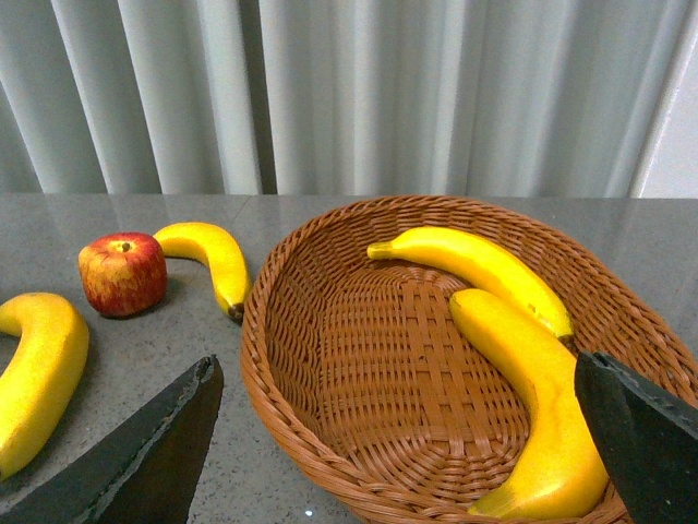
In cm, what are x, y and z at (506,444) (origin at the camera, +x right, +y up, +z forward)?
(9.2, -10.5, 25.4)

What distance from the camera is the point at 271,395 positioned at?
0.684 feet

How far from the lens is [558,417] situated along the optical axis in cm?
22.1

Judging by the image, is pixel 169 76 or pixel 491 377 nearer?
pixel 491 377

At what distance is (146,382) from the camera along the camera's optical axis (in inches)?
12.24

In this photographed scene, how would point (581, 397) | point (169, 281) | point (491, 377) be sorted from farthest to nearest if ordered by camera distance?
point (169, 281)
point (491, 377)
point (581, 397)

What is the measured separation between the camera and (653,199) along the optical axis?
24.24 inches

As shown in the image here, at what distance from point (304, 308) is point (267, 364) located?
0.384ft

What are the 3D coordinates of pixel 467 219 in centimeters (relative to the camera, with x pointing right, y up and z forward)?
(11.4, 4.6, 42.1)

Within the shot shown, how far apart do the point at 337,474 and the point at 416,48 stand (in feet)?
1.83

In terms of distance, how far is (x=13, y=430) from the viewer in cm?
24.0

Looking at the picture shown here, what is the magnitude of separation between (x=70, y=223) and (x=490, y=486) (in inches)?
22.44

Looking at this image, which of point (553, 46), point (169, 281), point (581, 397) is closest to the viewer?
point (581, 397)

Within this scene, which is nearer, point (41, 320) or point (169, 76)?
point (41, 320)

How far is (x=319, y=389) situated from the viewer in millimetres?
289

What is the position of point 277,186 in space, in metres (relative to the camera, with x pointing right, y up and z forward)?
(-0.108, 0.121, 0.647)

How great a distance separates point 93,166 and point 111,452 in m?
0.72

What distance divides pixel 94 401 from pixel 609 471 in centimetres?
31.3

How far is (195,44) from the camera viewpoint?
0.58 meters

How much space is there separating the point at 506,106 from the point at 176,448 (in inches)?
25.43

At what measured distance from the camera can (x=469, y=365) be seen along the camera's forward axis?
310 mm

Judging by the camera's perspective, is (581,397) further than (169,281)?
No

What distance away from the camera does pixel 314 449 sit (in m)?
0.18
